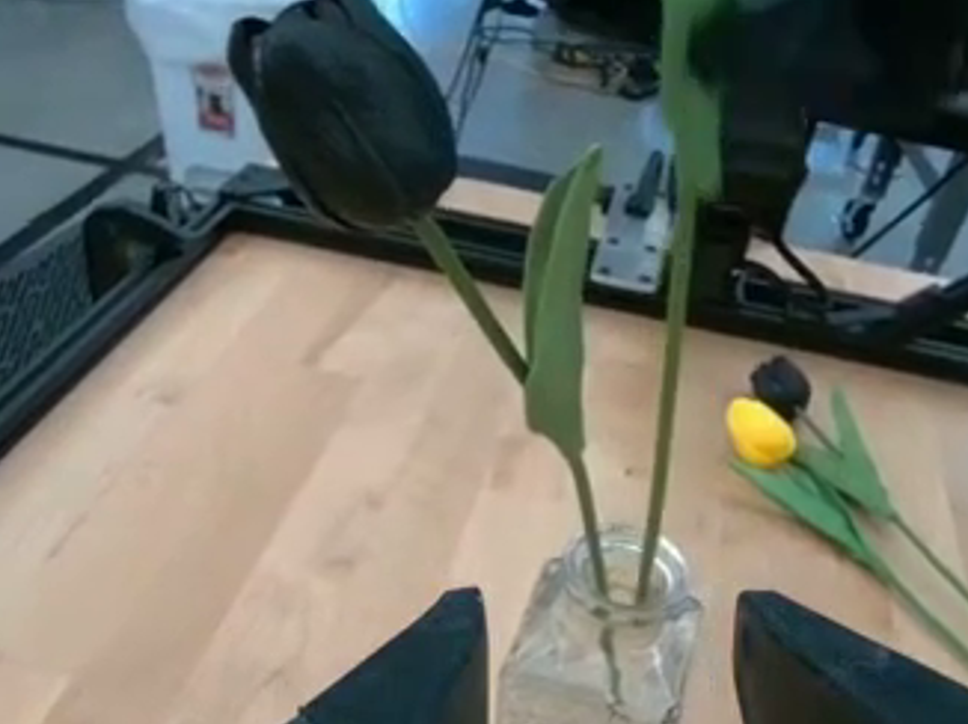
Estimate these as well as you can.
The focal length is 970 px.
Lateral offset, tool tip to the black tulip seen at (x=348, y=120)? Approximately 4.3 cm to the left.
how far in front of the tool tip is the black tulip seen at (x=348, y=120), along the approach 8.9 cm or so.
